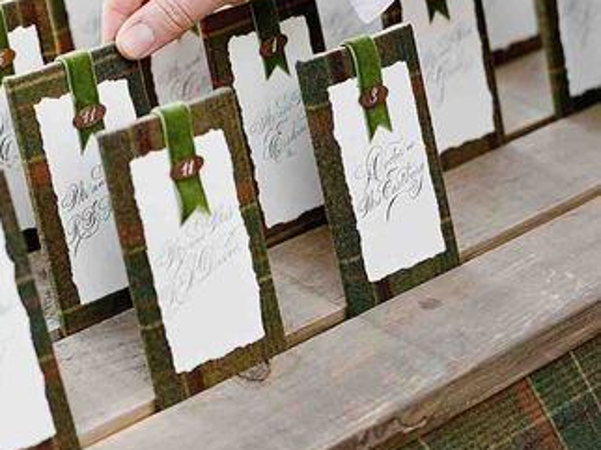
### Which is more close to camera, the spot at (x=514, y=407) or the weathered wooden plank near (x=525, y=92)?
It looks like the spot at (x=514, y=407) is nearer.

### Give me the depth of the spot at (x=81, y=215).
About 47.1 in.

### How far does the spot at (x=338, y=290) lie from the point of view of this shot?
I'd say 48.9 in.

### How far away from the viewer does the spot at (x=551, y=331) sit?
Somewhere near 46.8 in.

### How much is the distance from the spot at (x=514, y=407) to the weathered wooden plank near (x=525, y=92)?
Just about 13.2 in.

